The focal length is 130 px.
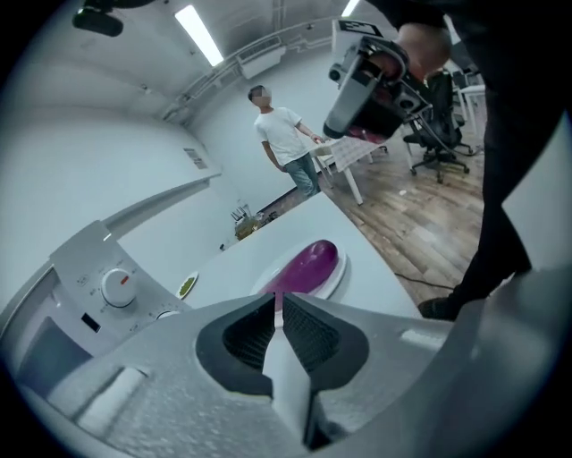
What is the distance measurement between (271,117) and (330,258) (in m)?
1.47

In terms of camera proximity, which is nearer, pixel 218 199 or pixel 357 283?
pixel 357 283

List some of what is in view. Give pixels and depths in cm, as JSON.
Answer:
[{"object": "person", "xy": [287, 144], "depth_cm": 126.4}]

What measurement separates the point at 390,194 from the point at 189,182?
2.72 meters

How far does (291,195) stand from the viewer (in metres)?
3.33

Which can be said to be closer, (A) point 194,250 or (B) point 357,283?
(B) point 357,283

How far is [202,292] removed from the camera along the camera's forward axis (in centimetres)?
36.1

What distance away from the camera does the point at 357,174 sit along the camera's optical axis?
6.753 ft

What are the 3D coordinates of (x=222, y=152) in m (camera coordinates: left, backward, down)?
(1.483, -2.847, -1.763)

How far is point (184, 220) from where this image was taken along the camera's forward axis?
5.029 feet

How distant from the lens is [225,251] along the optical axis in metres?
0.52

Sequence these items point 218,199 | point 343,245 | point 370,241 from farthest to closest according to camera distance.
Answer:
point 218,199
point 370,241
point 343,245

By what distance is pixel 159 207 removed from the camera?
4.072 feet

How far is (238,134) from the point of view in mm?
2697

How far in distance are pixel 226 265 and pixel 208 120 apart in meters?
3.68

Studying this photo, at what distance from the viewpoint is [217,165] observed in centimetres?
296.7

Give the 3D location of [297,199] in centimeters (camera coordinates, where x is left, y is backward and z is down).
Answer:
(-28.9, -291.6, -59.0)

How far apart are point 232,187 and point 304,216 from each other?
11.049 feet
